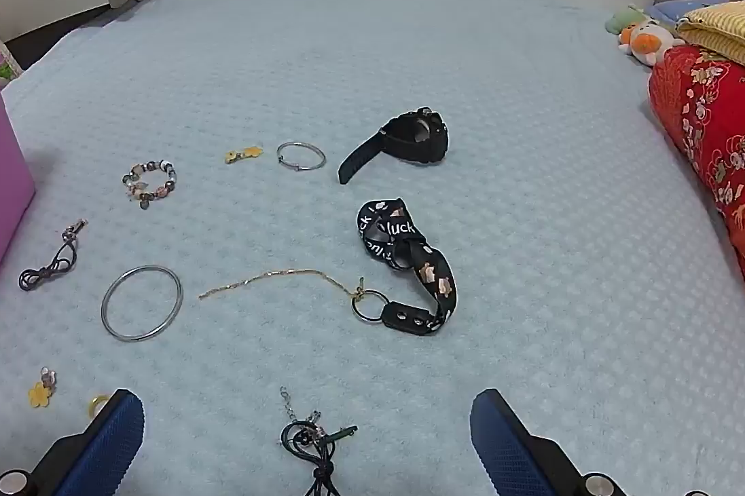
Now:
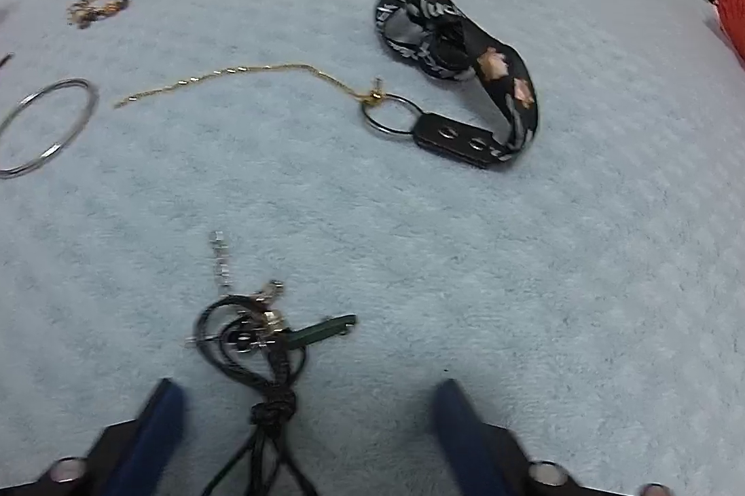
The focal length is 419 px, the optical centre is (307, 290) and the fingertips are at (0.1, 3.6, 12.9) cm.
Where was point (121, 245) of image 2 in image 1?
[231, 394]
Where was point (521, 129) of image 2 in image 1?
[443, 310]
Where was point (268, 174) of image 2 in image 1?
[306, 351]
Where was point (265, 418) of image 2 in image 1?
[320, 474]
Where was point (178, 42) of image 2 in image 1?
[229, 242]
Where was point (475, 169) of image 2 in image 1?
[416, 336]
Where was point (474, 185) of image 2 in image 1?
[416, 347]
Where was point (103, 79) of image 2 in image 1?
[182, 271]
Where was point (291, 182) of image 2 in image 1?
[318, 355]
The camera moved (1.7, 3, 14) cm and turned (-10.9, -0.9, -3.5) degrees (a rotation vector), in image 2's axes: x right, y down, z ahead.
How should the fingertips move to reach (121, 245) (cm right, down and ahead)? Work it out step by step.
Same point in image 1: (231, 394)
Lens distortion: too large to triangulate
Depth by eye ≈ 13.8 cm
Right of the camera ≈ -6.6 cm
Down from the camera ≈ -1.6 cm
From the fingertips = (right, down, depth) - fingertips = (-6.6, -1.6, 13.8) - (0.1, 3.6, 12.9) = (-6.7, -5.2, 0.9) cm
Would closing now pinch that exact spot? no
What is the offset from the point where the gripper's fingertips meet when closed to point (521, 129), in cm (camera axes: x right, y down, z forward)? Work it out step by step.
Same point in image 1: (443, 310)
Lens distortion: too large to triangulate
Depth by eye ≈ 13.8 cm
Right of the camera ≈ 8.3 cm
Down from the camera ≈ -6.2 cm
From the fingertips = (right, down, depth) - fingertips = (8.3, -6.2, 13.8) - (0.1, 3.6, 12.9) = (8.2, -9.8, 0.9) cm
Would closing now pinch that exact spot? no
